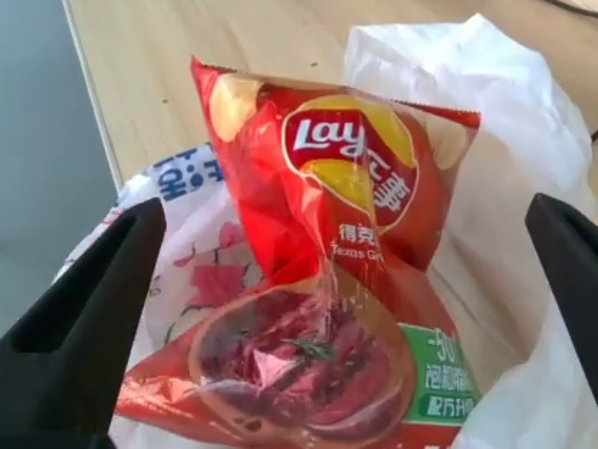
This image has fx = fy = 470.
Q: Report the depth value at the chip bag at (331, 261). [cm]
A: Maybe 15.3 cm.
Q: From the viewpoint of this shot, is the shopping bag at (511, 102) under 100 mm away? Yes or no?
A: no
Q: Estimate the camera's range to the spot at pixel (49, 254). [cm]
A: It's about 142.1 cm away.
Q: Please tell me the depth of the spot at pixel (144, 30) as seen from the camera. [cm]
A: 47.6 cm.
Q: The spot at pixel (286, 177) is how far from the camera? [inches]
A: Roughly 6.8 in.
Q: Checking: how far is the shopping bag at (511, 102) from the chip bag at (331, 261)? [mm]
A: I get 167 mm.
